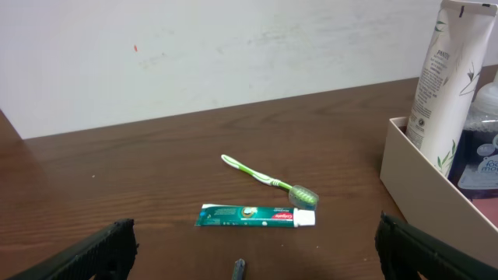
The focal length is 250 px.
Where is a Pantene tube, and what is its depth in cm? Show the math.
Pixel: (465, 19)
Endpoints: (420, 75), (473, 91)
Apparent size = √((473 − 420)² + (91 − 75)²) = 55 px
True size ≈ 4.8 cm
Depth = focal length × true size ÷ apparent size = 250 × 4.8 ÷ 55 = 21.8 cm
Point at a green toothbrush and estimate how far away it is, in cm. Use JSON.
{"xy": [303, 197], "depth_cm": 30.6}
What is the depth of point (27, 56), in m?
0.530
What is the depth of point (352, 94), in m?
0.585
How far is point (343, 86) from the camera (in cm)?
61.4
